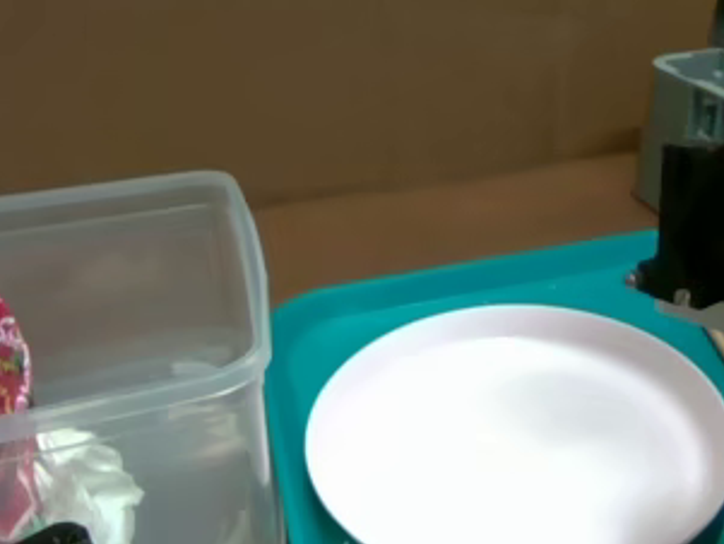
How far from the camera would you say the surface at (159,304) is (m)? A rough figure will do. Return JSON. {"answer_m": 0.42}
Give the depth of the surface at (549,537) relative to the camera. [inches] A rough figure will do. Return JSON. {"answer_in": 12}
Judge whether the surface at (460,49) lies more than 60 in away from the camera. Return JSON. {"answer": false}
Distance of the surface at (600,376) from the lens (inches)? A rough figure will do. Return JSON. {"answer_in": 15}
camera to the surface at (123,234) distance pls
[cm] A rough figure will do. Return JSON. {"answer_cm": 40}
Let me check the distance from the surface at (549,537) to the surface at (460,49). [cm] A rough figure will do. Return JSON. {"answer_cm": 41}
